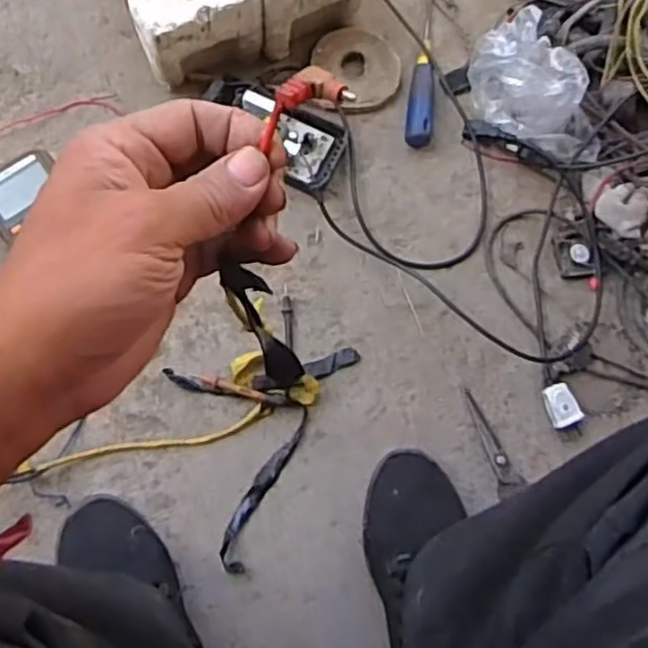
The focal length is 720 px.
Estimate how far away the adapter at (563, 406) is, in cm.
73.6
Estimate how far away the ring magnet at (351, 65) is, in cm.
84.9
